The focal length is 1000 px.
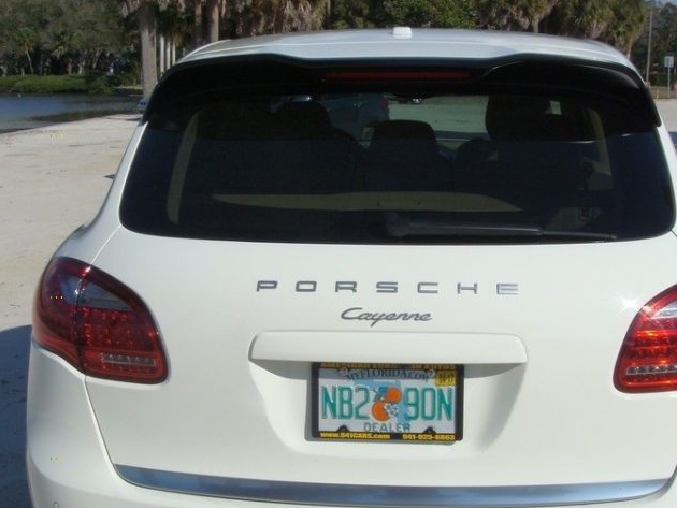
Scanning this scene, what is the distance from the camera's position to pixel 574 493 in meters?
2.42

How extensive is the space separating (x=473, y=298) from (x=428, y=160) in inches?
23.4

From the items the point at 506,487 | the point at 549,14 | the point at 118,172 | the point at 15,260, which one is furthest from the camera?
the point at 549,14

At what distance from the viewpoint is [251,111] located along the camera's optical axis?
9.41ft

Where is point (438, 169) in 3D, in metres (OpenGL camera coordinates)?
(0.28, 0.24, -2.83)

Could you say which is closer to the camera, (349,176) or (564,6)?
(349,176)

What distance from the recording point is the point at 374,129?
10.0ft

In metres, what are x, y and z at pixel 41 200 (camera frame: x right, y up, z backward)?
(-3.75, 0.68, -12.76)

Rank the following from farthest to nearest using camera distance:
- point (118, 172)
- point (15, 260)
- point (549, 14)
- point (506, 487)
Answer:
1. point (549, 14)
2. point (15, 260)
3. point (118, 172)
4. point (506, 487)

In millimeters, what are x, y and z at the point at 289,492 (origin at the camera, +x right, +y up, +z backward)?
(-121, -588, -2443)

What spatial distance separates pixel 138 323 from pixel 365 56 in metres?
0.98

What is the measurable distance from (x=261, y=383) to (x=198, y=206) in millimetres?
543

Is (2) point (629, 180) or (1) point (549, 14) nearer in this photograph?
(2) point (629, 180)

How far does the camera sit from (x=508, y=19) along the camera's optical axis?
60.1 m

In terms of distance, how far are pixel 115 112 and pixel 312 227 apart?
41590 mm

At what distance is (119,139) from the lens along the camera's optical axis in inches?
963

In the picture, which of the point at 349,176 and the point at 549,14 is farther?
the point at 549,14

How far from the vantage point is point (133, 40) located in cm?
6198

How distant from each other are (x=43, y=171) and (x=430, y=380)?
15.2 metres

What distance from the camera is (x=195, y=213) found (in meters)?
2.68

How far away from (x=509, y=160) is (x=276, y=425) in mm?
992

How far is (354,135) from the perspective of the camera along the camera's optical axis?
3.13 metres

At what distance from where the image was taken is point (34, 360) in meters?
2.72
